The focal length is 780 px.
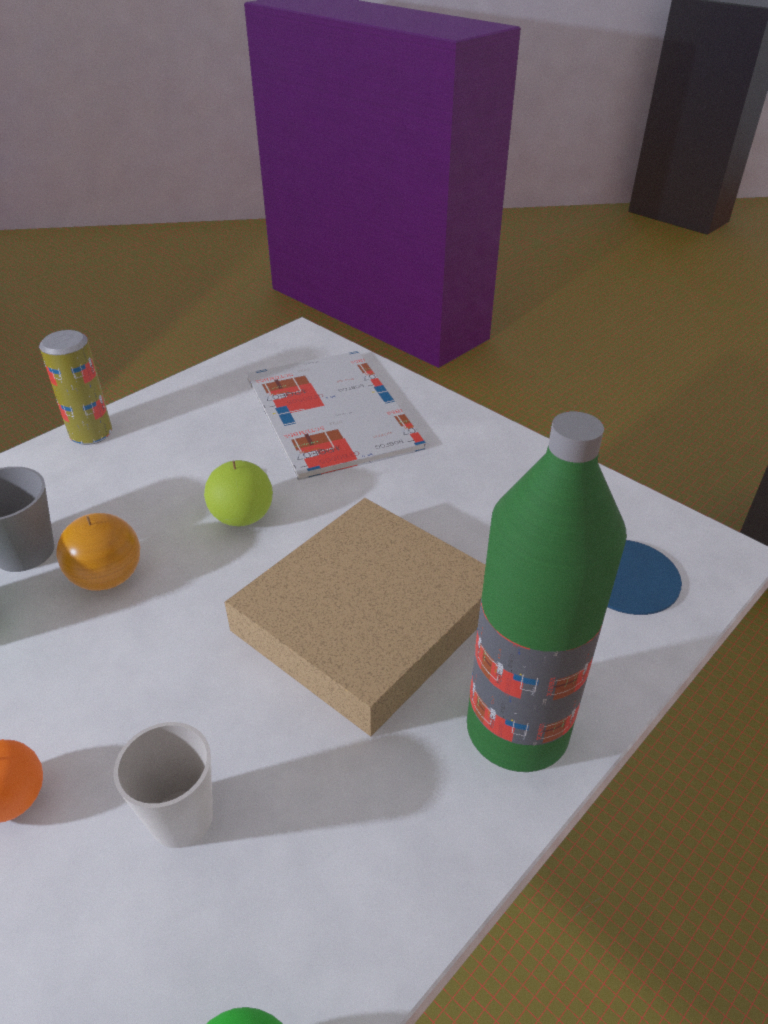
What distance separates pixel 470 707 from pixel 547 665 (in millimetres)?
121

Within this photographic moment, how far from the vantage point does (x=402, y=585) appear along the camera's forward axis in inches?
28.74

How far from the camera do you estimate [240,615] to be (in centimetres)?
70.7

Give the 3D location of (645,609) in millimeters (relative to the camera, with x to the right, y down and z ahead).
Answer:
(255, 95, 758)

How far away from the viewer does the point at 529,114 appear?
3127 mm

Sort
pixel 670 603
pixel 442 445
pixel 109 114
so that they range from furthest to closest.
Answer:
pixel 109 114 → pixel 442 445 → pixel 670 603

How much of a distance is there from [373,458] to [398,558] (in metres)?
0.215

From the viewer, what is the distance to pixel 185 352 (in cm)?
243.6

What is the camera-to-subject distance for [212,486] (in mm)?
818

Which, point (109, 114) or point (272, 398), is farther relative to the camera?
point (109, 114)

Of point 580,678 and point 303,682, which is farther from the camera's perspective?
point 303,682

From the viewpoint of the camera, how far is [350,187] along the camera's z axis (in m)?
2.254

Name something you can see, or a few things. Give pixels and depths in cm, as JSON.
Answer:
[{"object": "bottle", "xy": [544, 600], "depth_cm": 49.8}, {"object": "cup", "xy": [165, 777], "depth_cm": 60.0}]

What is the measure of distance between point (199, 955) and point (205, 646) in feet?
0.885

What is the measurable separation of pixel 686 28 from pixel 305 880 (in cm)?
325.9

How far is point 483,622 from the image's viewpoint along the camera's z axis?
0.561 metres

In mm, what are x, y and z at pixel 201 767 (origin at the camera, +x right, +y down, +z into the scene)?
(-138, 193, 587)

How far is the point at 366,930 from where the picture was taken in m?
0.541
